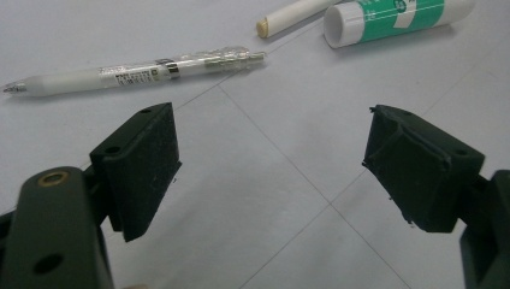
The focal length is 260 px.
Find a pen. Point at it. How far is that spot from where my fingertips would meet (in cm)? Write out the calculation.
Where the fingertips would meet: pixel (266, 133), depth ≈ 10.8 cm
Pen: pixel (231, 58), depth ≈ 15.5 cm
Ahead = object depth − fingertip depth = 15.5 − 10.8 = 4.7 cm
Right of the fingertips ≈ -1.9 cm
Down from the fingertips ≈ -4.7 cm
Straight-line distance = √(ahead² + right² + down²) = √(4.7² + (-1.9)² + (-4.7)²) = 6.9 cm
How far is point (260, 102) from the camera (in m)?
0.151
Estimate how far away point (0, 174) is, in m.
0.126
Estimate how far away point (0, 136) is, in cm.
13.5
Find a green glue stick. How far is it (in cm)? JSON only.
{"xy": [362, 21], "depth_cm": 15.5}
